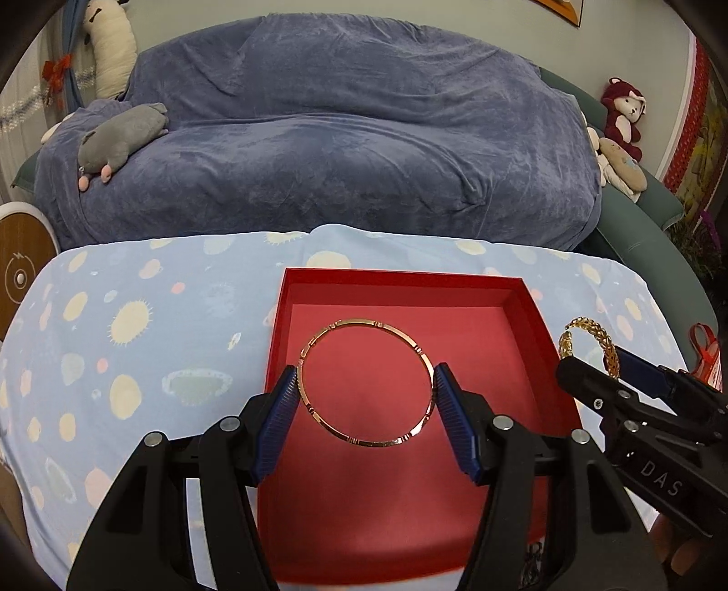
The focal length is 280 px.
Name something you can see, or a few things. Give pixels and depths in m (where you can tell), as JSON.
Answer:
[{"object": "cuff", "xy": [595, 338]}, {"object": "light blue patterned cloth", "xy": [136, 327], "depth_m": 0.231}, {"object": "red ribbon", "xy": [707, 350]}, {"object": "thin gold bangle", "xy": [338, 326]}, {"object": "open red box", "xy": [401, 280], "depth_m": 0.258}, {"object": "blue throw", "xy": [341, 136], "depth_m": 0.723}]

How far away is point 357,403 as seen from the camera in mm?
217

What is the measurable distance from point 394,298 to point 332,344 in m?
0.076

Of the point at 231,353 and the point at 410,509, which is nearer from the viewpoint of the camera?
the point at 410,509

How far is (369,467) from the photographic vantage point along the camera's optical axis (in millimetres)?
183

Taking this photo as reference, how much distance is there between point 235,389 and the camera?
0.691ft

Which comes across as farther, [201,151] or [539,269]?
[201,151]

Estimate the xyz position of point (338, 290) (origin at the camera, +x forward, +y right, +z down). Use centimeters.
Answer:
(26.3, -2.4, -0.5)

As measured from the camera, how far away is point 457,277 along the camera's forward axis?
0.849ft

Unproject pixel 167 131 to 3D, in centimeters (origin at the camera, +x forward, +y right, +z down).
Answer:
(80.4, -82.7, -68.9)

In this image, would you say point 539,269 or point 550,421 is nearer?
point 550,421

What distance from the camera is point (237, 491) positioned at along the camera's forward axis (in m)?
0.046

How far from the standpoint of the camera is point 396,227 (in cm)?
81.0

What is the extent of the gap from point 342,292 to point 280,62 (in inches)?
42.41

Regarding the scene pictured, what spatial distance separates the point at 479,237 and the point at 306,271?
76.5 cm

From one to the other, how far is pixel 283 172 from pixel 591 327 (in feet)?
2.353

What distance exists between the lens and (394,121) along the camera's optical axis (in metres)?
0.903

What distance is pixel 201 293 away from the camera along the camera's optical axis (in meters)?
0.273
